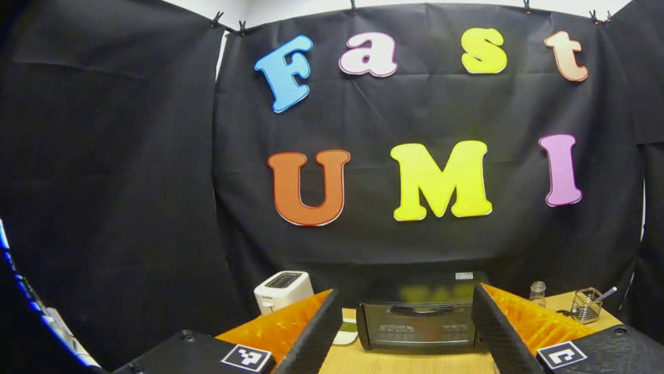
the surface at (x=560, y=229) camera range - 28 in
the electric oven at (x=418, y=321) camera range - 21 in
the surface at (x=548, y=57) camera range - 27 in
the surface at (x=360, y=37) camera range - 37 in
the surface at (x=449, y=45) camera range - 32 in
